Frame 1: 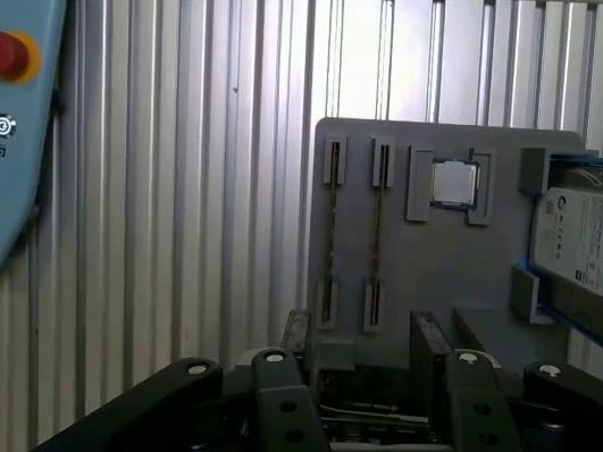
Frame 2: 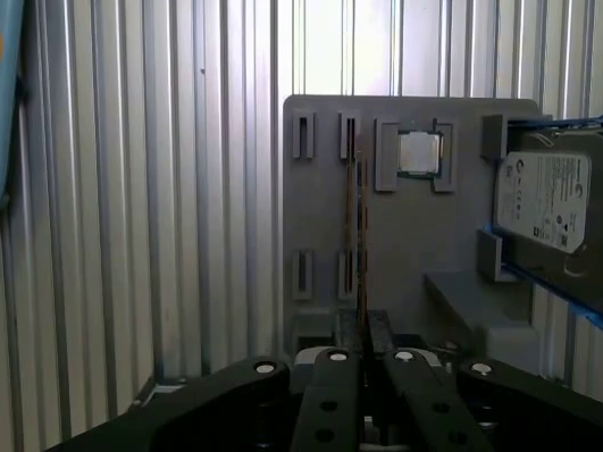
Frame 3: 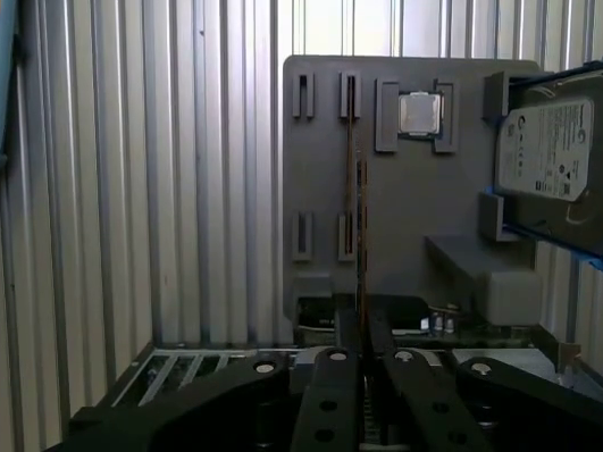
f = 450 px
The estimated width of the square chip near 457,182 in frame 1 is 3.3 cm.
